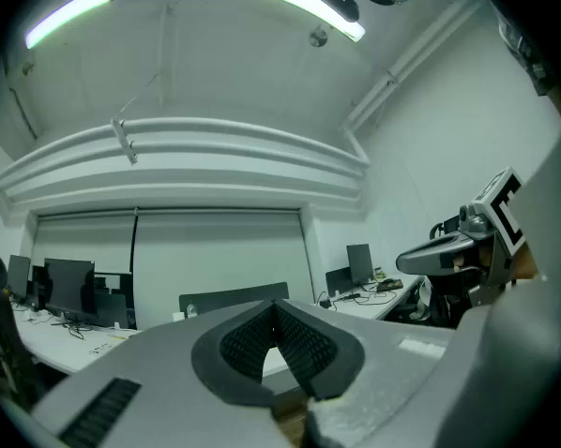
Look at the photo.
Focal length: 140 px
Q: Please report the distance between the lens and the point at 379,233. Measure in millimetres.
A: approx. 1767 mm
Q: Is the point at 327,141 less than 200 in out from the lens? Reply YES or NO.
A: YES
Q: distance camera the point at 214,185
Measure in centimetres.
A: approx. 122 cm
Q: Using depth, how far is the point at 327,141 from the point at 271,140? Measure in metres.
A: approx. 1.52 m
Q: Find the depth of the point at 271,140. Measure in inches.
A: approx. 39 in
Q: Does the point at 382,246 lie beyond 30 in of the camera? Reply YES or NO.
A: YES
